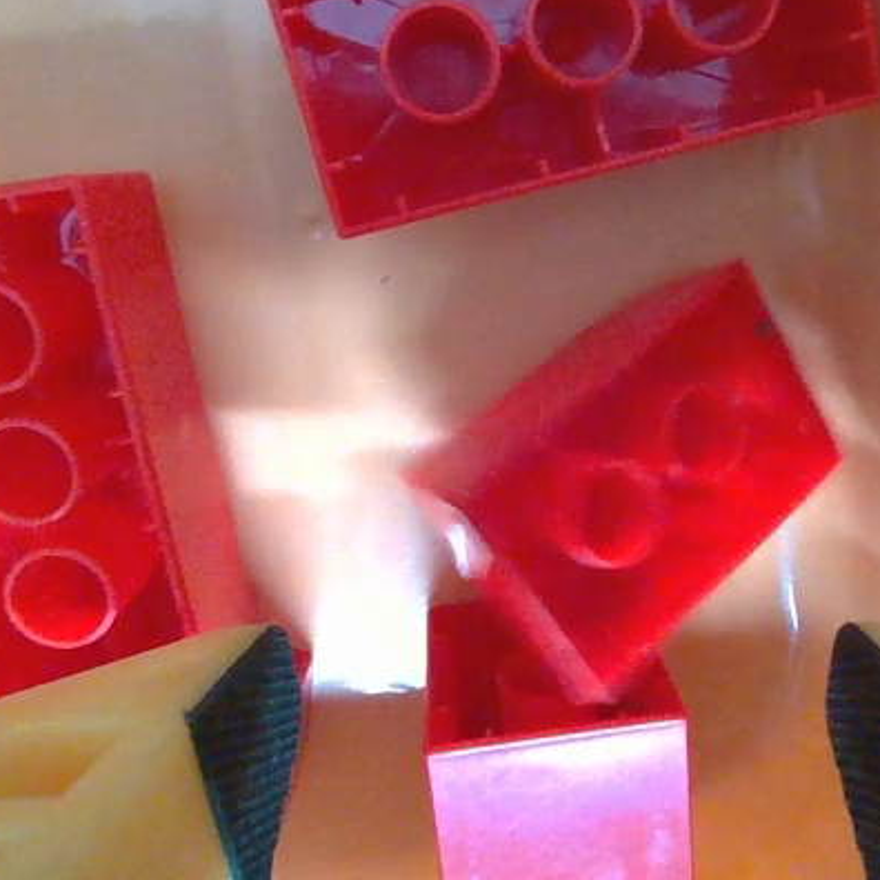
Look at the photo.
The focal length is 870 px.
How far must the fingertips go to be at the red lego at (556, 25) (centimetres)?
7.1 cm
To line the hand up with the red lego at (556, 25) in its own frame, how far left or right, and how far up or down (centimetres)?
left 0.1 cm and up 6.2 cm
